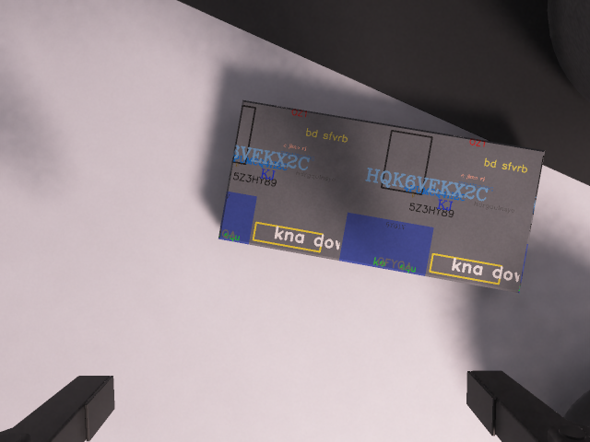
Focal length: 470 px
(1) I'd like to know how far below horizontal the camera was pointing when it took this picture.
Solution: 88°.
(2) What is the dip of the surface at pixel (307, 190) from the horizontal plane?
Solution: 0°.
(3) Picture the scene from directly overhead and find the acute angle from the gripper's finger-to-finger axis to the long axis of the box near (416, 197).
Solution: 11°.
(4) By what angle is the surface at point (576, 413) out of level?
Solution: 76°.
